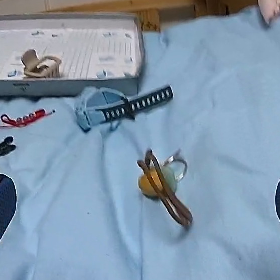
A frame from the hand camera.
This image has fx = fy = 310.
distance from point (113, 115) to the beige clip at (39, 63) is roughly 17.5 centimetres
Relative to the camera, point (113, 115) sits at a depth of 33.0 centimetres.
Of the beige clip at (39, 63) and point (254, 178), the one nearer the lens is point (254, 178).
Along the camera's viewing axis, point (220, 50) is 40.6 centimetres out.
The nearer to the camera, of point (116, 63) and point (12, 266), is point (12, 266).
